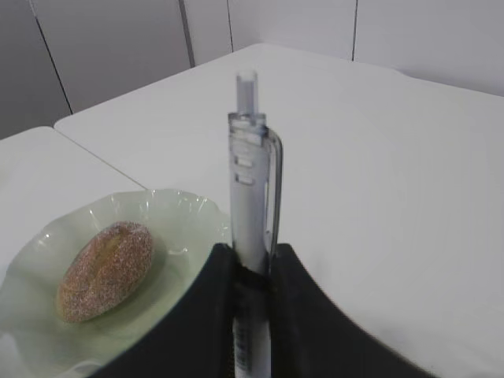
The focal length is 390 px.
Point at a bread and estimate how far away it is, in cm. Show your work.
Location: (111, 267)
Edge pixels: (80, 250), (127, 296)
Size in pixels = sqrt((127 - 80)^2 + (296 - 250)^2) = 66 px
Real size: about 5.9 cm
Depth = focal length * real size / size in pixels = 390 * 5.9 / 66 = 34.9 cm
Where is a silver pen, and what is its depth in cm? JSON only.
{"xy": [254, 145], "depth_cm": 10.5}
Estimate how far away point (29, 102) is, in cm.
96.1
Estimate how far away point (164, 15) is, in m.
1.12
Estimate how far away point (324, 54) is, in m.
0.93
